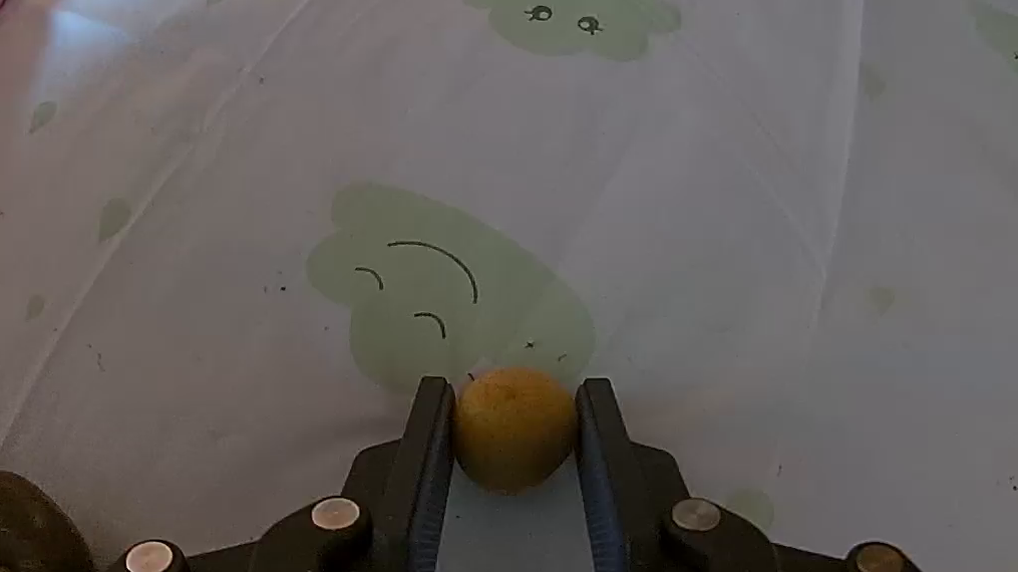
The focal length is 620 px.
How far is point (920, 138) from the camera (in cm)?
15.2
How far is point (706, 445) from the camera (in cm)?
11.7
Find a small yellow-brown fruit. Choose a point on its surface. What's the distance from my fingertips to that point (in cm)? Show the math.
Where the fingertips would meet: pixel (518, 403), depth ~ 12.9 cm
Small yellow-brown fruit: pixel (513, 417), depth ~ 10.8 cm
Ahead = object depth - fingertip depth = 10.8 - 12.9 = -2.1 cm
Right of the fingertips ~ -0.1 cm
Down from the fingertips ~ -0.3 cm
Total distance = sqrt(ahead**2 + right**2 + down**2) = sqrt((-2.1)**2 + (-0.1)**2 + (-0.3)**2) = 2.1 cm
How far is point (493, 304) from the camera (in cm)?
13.3
